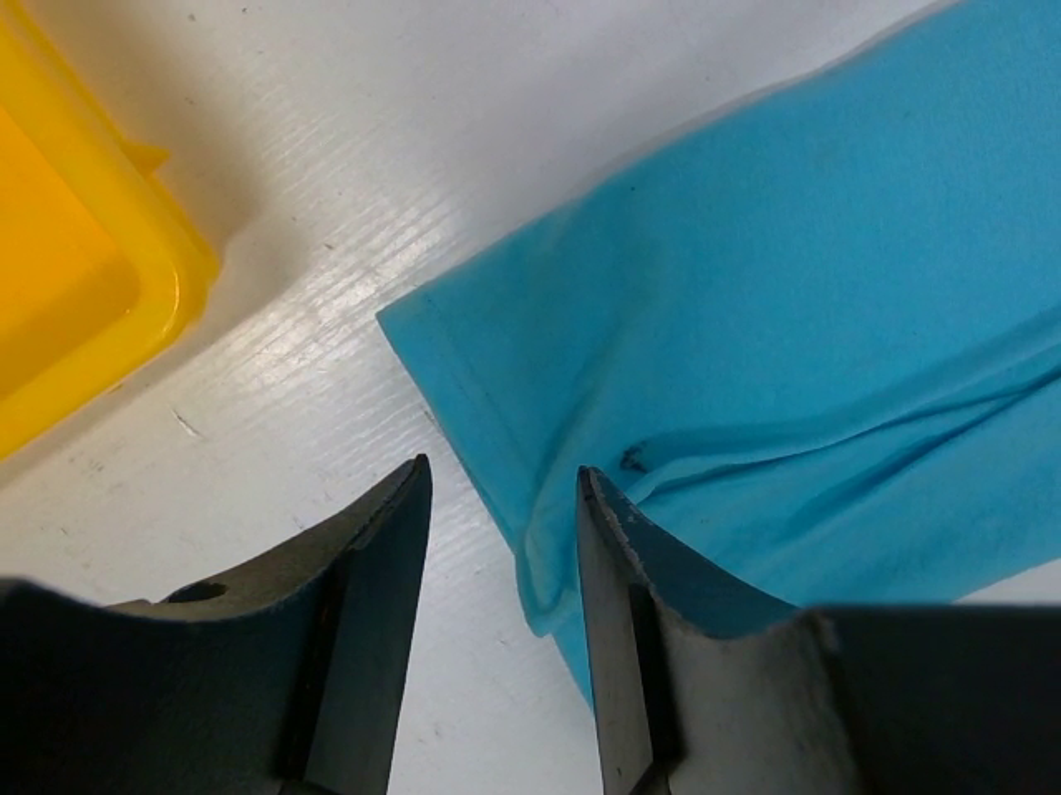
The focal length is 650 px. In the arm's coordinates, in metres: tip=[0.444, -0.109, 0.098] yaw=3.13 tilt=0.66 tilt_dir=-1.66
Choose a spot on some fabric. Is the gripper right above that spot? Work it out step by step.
Fabric: at (789, 327)
Where the gripper would land: (499, 402)
Gap right in the image ≈ 0.101 m
Gap up in the image ≈ 0.028 m
Image right, in the arm's axes = (cos(yaw), sin(yaw)) = (cos(3.13), sin(3.13)) = (-1.000, 0.012)
Image up, in the arm's axes = (-sin(yaw), cos(yaw)) = (-0.012, -1.000)
Move = gap right * image right + gap up * image up = 0.101 * (-1.000, 0.012) + 0.028 * (-0.012, -1.000) = (-0.101, -0.027) m
Target = tip + move = (0.444, -0.109) + (-0.101, -0.027) = (0.343, -0.136) m
Distance to move = sqrt((-0.101)^2 + (-0.027)^2) = 0.105 m
Lined up (within 0.02 m)? 0.105 >= 0.02, so no
